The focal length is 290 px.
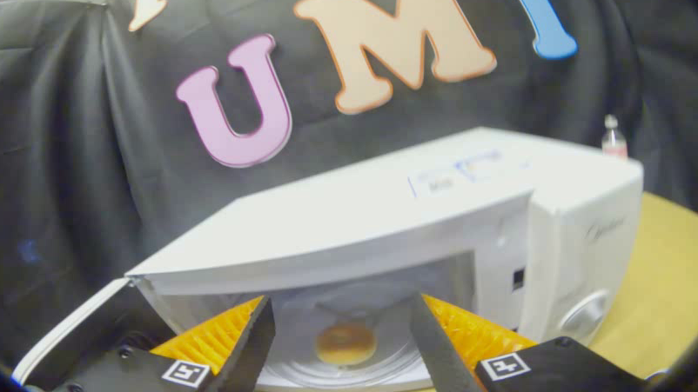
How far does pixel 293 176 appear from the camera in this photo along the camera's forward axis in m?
0.583

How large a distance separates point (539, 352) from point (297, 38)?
0.626 meters

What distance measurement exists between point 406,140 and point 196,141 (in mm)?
472

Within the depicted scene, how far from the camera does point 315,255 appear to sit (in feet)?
0.560

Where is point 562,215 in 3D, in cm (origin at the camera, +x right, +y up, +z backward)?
(11.4, -1.4, -11.6)

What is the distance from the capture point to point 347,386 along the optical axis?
0.230m

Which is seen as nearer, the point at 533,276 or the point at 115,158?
the point at 533,276

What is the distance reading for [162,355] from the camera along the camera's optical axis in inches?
2.90

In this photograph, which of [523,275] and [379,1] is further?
[379,1]

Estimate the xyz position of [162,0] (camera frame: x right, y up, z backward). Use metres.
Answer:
(-0.526, 0.621, -0.450)

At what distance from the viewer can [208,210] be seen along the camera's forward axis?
62.3cm

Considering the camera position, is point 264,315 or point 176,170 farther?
point 176,170

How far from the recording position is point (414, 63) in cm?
48.1

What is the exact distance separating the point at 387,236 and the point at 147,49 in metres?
0.794

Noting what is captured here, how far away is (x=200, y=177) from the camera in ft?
1.952

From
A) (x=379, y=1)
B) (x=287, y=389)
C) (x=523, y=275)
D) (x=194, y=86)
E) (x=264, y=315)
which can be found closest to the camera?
(x=264, y=315)

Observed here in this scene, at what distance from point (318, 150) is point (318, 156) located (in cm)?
1.2

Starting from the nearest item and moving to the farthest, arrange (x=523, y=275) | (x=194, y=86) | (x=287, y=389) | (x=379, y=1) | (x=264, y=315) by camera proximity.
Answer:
(x=264, y=315) → (x=523, y=275) → (x=287, y=389) → (x=379, y=1) → (x=194, y=86)

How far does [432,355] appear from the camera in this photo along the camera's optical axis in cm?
10.3

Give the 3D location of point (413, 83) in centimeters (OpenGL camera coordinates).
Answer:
(13.0, 25.1, -49.6)

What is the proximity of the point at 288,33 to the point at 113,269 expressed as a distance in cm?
93.1

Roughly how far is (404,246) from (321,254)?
51 mm

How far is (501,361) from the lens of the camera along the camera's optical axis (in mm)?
70
